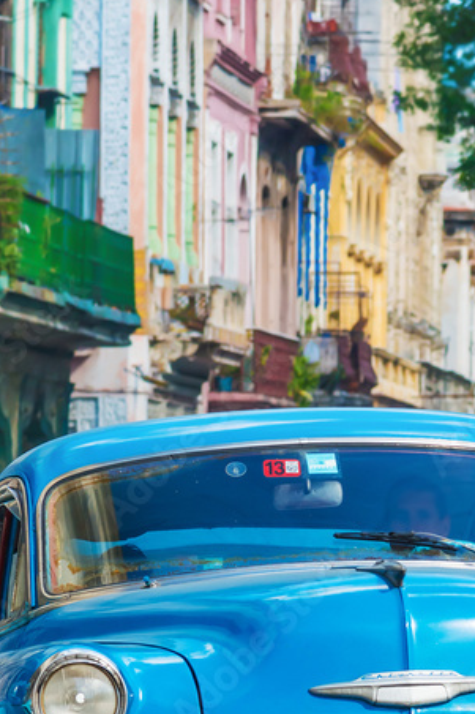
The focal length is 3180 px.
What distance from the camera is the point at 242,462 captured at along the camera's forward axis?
9.47m

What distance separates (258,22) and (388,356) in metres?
11.3

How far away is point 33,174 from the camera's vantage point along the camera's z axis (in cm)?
3402

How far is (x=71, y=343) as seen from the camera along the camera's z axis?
35.4 meters

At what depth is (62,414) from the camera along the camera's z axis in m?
37.5

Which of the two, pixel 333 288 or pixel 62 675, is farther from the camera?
pixel 333 288

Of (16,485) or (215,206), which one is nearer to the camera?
(16,485)

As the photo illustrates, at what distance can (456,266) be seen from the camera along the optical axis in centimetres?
7683

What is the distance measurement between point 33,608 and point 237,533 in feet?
2.07

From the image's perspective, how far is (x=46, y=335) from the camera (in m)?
33.9

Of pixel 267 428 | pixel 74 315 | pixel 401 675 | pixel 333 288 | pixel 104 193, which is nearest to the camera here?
pixel 401 675

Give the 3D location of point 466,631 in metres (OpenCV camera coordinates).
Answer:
(0.59, 0.70, 8.17)

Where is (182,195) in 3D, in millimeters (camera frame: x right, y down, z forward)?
(-750, -2199, 43426)

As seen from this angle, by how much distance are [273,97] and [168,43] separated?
8.78m

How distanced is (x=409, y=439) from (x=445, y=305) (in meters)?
67.4

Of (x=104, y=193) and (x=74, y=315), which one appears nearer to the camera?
(x=74, y=315)

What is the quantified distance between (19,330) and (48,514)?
921 inches

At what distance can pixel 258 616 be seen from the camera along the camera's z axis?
26.8 feet

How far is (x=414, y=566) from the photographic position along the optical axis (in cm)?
870

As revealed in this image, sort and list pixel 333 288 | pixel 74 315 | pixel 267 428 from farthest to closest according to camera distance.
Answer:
pixel 333 288 > pixel 74 315 > pixel 267 428

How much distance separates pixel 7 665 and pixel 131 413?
98.6ft

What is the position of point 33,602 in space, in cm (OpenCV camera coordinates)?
(-59, 71, 926)

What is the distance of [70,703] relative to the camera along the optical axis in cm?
800
